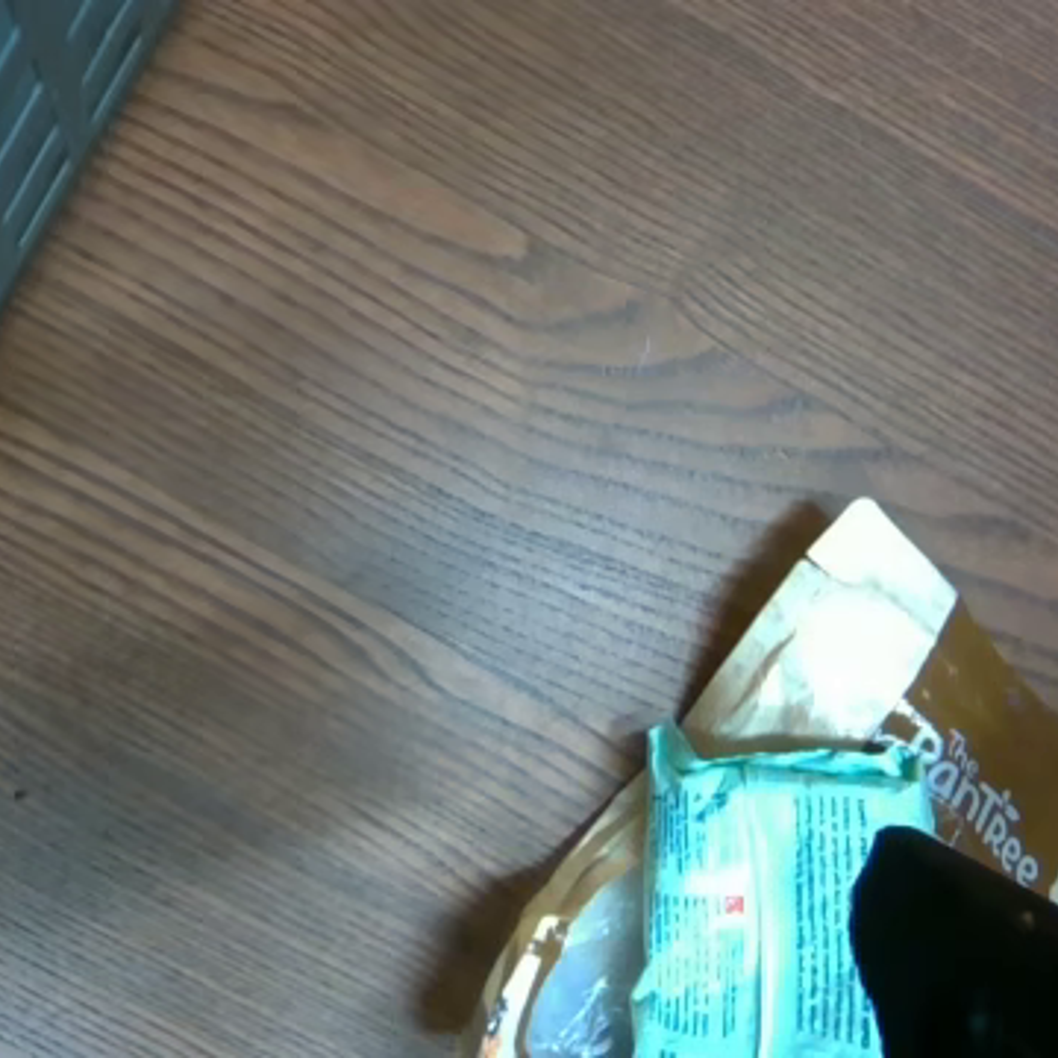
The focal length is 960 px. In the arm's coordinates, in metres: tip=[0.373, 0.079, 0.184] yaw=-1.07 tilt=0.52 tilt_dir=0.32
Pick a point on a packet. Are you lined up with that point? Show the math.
Packet: pixel (865, 665)
Going straight down, the gripper lands at: (324, 676)
Error right in the picture: about 0.150 m
Error up in the picture: about 0.007 m
Picture right, in the arm's axes = (cos(yaw), sin(yaw)) = (cos(-1.07), sin(-1.07)) = (0.480, -0.877)
Picture up, in the arm's axes = (-sin(yaw), cos(yaw)) = (0.877, 0.480)
Move = error right * picture right + error up * picture up = 0.150 * (0.480, -0.877) + 0.007 * (0.877, 0.480) = (0.078, -0.128) m
New position = tip + move = (0.373, 0.079) + (0.078, -0.128) = (0.451, -0.049) m
Distance to move = sqrt(0.078^2 + (-0.128)^2) = 0.150 m
Lined up (within 0.02 m)? 0.150 >= 0.02, so no
